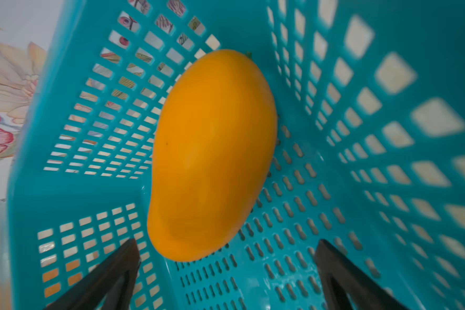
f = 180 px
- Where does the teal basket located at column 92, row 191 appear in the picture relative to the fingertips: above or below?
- above
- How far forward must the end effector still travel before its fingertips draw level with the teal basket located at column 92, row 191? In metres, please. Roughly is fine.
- 0.08 metres
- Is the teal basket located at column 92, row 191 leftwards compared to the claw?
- yes
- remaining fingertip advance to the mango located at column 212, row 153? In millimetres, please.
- 14 millimetres
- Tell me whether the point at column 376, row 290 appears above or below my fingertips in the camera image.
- below
